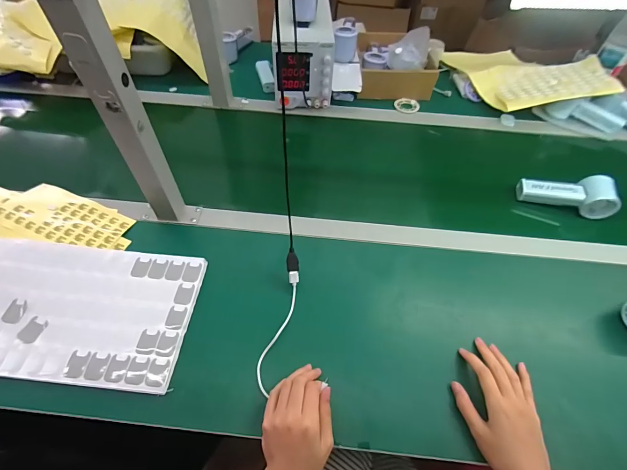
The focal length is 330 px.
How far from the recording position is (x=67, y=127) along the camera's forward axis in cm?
103.1

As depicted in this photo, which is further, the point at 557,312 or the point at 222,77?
the point at 222,77

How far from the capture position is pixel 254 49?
1009 millimetres

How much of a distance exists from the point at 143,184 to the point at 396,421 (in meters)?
0.482

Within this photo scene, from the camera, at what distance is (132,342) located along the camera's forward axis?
1.453 feet

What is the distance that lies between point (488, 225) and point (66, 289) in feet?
2.500

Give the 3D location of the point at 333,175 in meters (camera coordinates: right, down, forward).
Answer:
(0.038, -0.116, 0.647)

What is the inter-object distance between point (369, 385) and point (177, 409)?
24.3 cm

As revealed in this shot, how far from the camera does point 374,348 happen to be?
1.498 feet

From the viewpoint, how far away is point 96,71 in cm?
36.3

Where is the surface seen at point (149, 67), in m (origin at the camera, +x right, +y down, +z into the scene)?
(-0.409, -0.418, 0.828)

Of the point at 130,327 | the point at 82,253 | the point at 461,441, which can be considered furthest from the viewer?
the point at 82,253

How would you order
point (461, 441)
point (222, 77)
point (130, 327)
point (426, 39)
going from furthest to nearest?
1. point (426, 39)
2. point (222, 77)
3. point (130, 327)
4. point (461, 441)

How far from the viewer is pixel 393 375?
438 millimetres

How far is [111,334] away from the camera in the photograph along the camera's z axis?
1.476ft

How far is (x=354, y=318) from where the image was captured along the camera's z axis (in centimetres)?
47.8

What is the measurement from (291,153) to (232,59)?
321 millimetres

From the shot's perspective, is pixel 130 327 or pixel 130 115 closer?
pixel 130 115

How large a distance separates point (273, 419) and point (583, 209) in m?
0.629

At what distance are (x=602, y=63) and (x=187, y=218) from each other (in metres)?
1.031

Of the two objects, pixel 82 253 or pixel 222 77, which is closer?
pixel 82 253

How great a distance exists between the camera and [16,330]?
0.445 metres

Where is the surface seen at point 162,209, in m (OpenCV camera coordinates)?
(-0.252, -0.043, 0.552)
